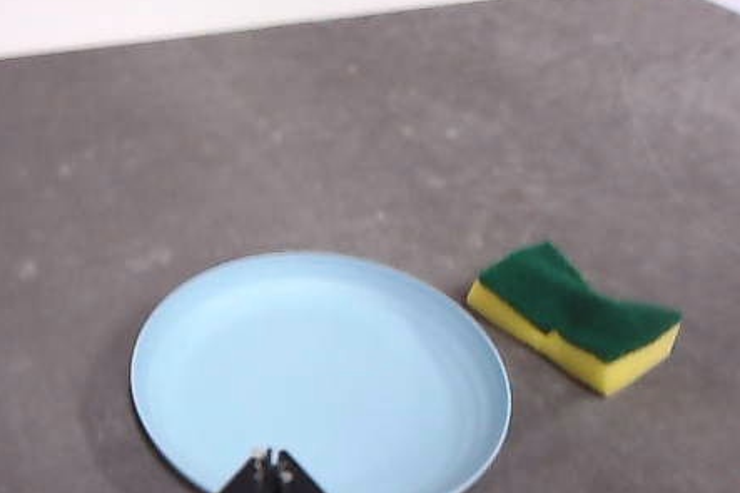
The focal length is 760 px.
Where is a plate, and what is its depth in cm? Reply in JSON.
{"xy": [334, 360], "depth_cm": 44.1}
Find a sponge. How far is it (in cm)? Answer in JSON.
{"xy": [605, 340], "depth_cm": 43.4}
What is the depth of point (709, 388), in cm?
45.2
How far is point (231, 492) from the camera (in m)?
0.112
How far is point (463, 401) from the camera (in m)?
0.418
